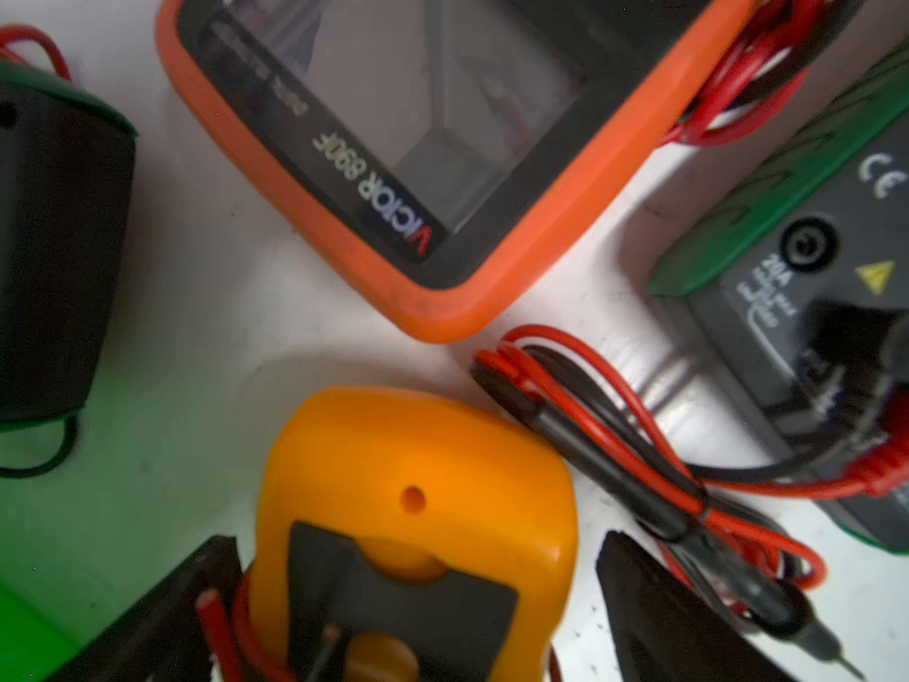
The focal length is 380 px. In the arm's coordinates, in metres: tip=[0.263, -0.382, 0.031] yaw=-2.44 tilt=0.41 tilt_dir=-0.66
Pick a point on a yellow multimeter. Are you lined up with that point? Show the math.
Yellow multimeter: at (412, 473)
Where the gripper would land: (419, 549)
Gap right in the picture ~ 0.001 m
Gap up in the picture ~ 0.028 m
Picture right, in the arm's axes = (cos(yaw), sin(yaw)) = (cos(-2.44), sin(-2.44)) = (-0.764, -0.645)
Picture up, in the arm's axes = (-sin(yaw), cos(yaw)) = (0.645, -0.764)
Move = gap right * picture right + gap up * picture up = 0.001 * (-0.764, -0.645) + 0.028 * (0.645, -0.764) = (0.017, -0.022) m
Target = tip + move = (0.263, -0.382) + (0.017, -0.022) = (0.280, -0.404) m
Distance to move = sqrt(0.017**2 + (-0.022)**2) = 0.028 m
Lined up (within 0.02 m)? 0.028 >= 0.02, so no
